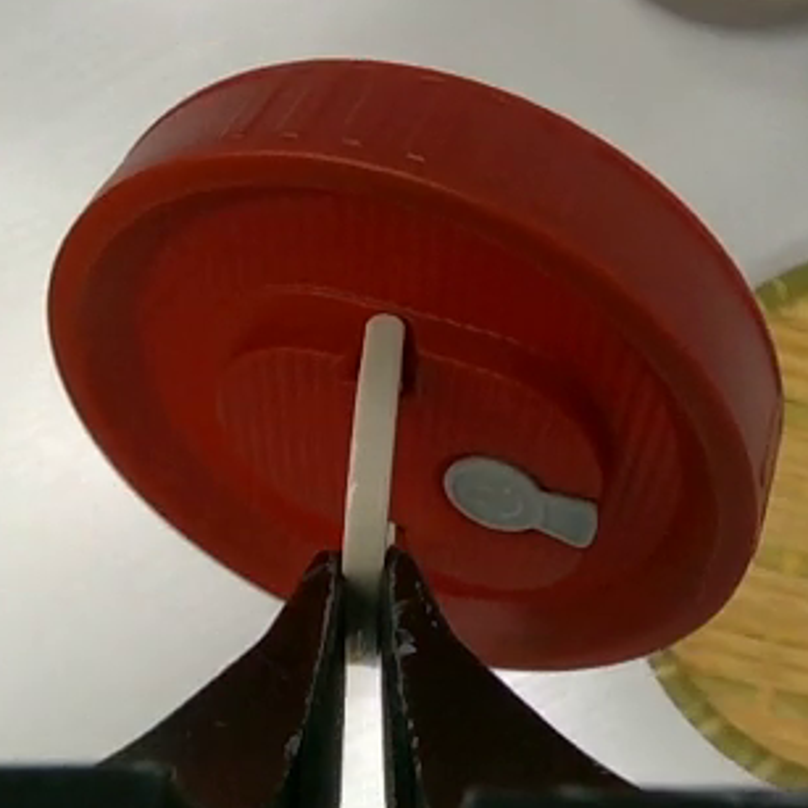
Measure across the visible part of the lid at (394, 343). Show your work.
True span ≈ 10.0 cm
Edges: (68, 236), (770, 468)
Span in pixels = sqrt((770 - 68)^2 + (468 - 236)^2) = 739 px
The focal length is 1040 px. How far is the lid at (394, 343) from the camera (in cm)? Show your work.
Distance from the camera = focal length * true span / span in pixels = 1040 * 10.0 / 739 = 14.1 cm
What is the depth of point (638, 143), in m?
0.337
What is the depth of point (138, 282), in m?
0.154
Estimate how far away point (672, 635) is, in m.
0.163
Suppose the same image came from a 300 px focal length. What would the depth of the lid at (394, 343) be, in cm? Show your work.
Distance from the camera = focal length * true span / span in pixels = 300 * 10.0 / 739 = 4.1 cm
